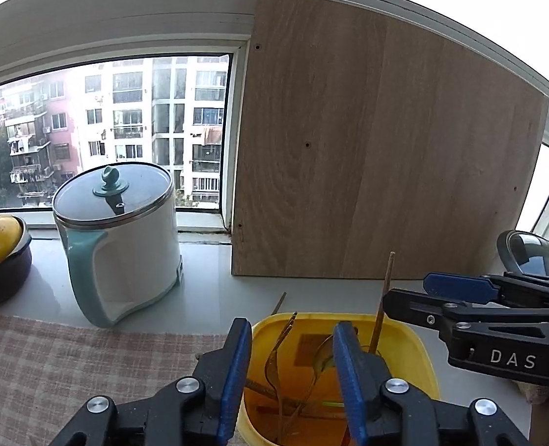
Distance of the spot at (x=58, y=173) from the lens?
~48.0 cm.
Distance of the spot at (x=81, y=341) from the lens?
~31.0 cm.
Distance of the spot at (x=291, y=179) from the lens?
~40.5 cm.
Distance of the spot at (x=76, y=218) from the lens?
~28.5 cm.
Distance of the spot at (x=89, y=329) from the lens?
~32.9 cm.
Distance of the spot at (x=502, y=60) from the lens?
~40.8 cm.
